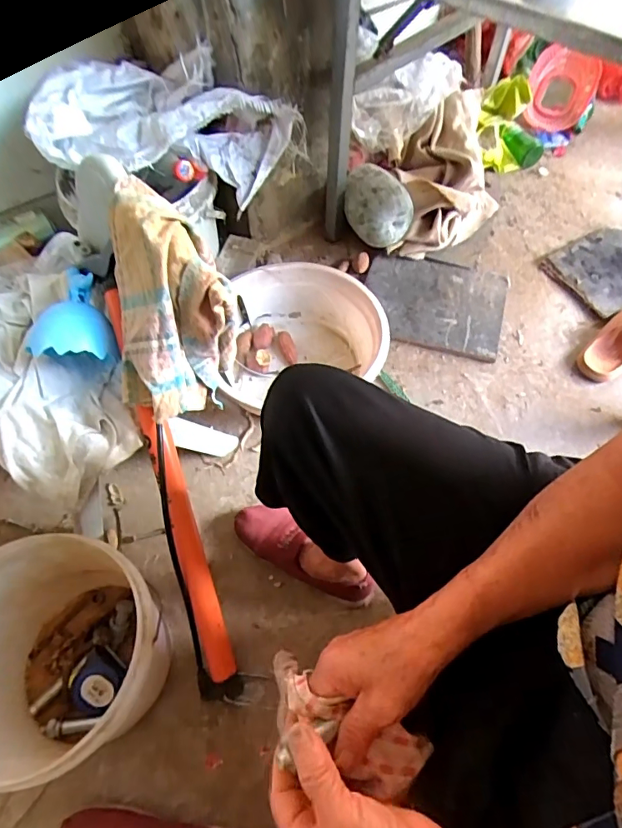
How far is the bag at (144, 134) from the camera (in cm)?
76.2
